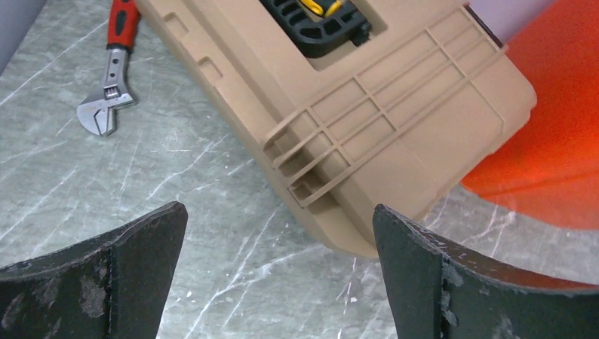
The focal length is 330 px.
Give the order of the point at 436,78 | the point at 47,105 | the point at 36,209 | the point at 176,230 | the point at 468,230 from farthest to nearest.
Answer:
1. the point at 468,230
2. the point at 47,105
3. the point at 36,209
4. the point at 436,78
5. the point at 176,230

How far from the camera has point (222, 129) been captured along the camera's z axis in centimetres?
44.2

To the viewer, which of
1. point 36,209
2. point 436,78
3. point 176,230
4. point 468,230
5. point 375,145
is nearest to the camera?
point 176,230

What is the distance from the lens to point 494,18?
1.677 ft

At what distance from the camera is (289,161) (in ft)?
0.80

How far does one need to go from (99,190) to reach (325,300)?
1.023 ft

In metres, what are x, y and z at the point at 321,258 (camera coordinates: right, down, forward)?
(0.029, 0.117, 0.426)

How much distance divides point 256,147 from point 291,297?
0.750 feet

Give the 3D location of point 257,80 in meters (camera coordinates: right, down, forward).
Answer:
(-0.031, -0.065, 0.240)

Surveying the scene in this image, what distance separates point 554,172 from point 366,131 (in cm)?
26.8

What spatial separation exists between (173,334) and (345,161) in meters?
0.30

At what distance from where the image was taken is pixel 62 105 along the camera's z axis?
1.333 feet

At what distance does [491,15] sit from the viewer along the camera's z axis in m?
0.51

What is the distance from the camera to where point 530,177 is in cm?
39.1

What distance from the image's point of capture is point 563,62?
1.212 ft

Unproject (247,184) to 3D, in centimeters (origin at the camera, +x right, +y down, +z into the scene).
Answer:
(-6.9, 2.0, 43.0)

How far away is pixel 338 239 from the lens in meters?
0.24

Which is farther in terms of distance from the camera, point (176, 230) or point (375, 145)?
point (375, 145)

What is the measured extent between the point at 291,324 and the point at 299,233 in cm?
11.2

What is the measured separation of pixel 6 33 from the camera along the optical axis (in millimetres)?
411

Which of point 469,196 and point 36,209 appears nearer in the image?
point 36,209

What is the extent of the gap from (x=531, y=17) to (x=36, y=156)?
687mm

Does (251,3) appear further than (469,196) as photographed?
No
